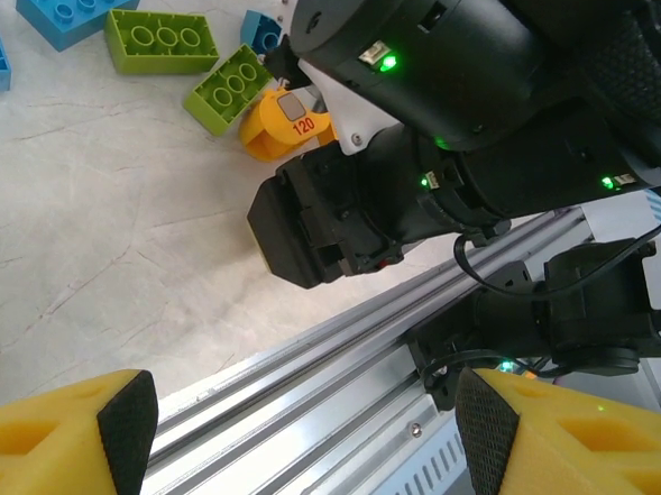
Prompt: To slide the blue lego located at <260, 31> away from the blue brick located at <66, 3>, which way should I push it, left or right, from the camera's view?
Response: Right.

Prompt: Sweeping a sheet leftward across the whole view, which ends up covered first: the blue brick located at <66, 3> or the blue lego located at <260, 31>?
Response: The blue lego.

